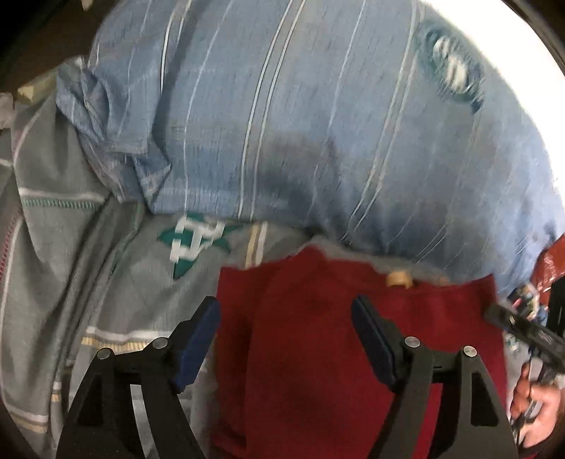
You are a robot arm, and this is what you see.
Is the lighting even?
No, bright at the upper right

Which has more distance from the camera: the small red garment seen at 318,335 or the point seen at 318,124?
The point seen at 318,124

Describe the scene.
Several pieces of fabric or clothing are laid close together, including a dark red one, a grey one with stripes and a green and white emblem, and a blue denim one. Two black gripper fingers reach in from the bottom over the red cloth. Part of a hand and a black device can be seen at the right edge.

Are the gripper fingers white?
No, the gripper fingers are black.

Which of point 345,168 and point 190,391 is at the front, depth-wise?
Point 190,391

